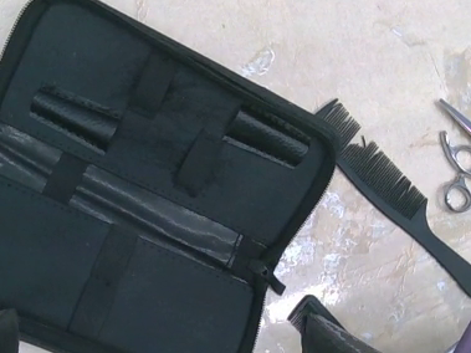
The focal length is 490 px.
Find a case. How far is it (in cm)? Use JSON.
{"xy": [131, 195], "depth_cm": 32.5}
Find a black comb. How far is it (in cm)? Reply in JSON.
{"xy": [365, 164], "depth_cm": 36.8}
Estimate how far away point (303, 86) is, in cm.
35.8
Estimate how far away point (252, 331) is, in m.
0.336
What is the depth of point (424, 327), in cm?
38.1
